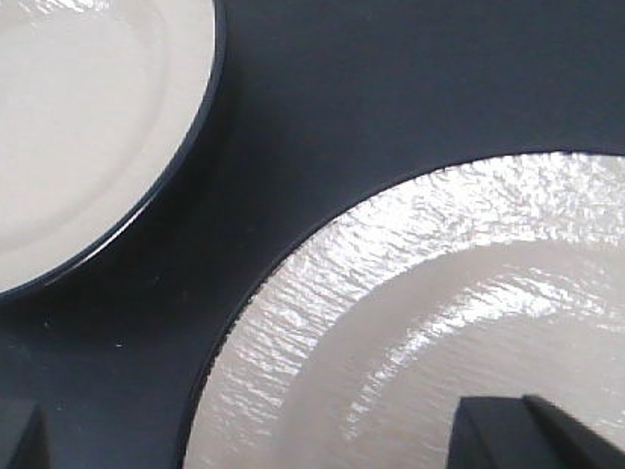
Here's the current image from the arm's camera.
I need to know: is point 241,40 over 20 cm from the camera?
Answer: Yes
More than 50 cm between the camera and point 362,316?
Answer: No
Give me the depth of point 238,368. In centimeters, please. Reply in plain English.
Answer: Point 238,368 appears at a camera distance of 25.2 cm.
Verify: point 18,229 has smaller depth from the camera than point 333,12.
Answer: Yes
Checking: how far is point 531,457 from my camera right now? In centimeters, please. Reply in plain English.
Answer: From the look of it, point 531,457 is 9.9 cm from the camera.
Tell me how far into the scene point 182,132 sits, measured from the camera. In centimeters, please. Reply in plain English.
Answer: The camera is separated from point 182,132 by 28.7 cm.
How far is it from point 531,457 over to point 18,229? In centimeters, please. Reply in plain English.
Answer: The actual distance between point 531,457 and point 18,229 is close to 25.5 cm.
